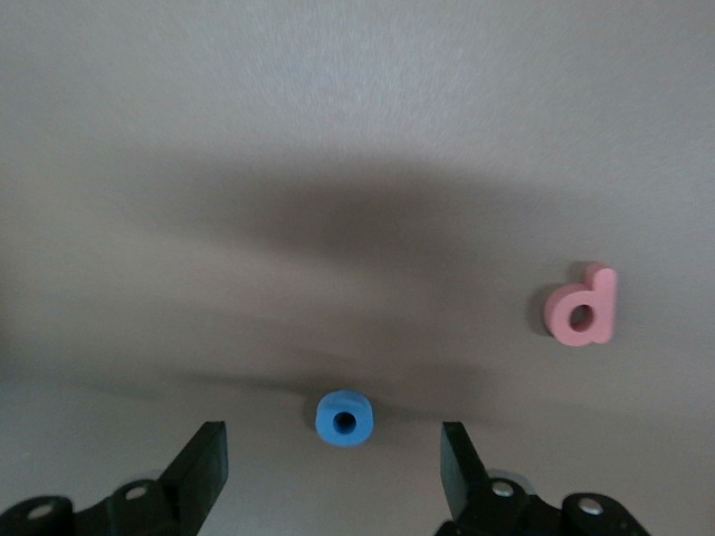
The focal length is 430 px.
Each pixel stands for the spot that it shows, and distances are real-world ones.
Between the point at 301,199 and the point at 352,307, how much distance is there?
0.048 meters

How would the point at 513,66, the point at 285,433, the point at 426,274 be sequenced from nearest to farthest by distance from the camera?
the point at 513,66 < the point at 426,274 < the point at 285,433

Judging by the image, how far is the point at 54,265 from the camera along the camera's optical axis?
17.0 cm

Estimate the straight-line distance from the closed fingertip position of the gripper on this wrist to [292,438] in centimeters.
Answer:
4.0

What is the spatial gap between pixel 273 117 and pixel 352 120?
0.028 m

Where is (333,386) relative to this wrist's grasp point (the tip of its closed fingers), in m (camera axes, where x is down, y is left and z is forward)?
(-0.013, 0.002, 0.023)

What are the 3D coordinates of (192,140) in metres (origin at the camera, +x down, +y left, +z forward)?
(-0.048, 0.061, 0.156)

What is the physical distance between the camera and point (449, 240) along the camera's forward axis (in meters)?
0.167

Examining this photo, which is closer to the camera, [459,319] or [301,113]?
[301,113]

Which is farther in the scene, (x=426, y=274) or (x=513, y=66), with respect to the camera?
(x=426, y=274)

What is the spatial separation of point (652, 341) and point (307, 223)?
15.2 cm

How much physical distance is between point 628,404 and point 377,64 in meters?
0.178

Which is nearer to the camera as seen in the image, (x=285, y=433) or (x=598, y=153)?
(x=598, y=153)

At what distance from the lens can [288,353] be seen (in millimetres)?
182

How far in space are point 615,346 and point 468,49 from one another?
0.437 ft

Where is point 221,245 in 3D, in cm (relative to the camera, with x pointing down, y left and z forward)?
(-1.1, 5.4, 16.8)

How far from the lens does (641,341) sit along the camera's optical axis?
181 mm

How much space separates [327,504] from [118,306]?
5.20 inches

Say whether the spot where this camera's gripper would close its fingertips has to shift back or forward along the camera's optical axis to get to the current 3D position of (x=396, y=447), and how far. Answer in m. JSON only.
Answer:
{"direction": "forward", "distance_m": 0.033}

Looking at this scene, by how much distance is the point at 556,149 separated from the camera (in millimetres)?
157

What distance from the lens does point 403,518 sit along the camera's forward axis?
21.0 centimetres

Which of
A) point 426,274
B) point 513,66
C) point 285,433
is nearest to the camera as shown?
point 513,66

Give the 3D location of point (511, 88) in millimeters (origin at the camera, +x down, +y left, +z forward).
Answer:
(-64, -52, 151)

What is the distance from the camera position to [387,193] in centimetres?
16.2

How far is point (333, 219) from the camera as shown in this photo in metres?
0.165

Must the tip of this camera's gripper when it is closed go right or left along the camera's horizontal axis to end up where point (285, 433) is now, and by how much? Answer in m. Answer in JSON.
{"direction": "left", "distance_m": 0.024}

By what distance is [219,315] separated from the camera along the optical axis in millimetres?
177
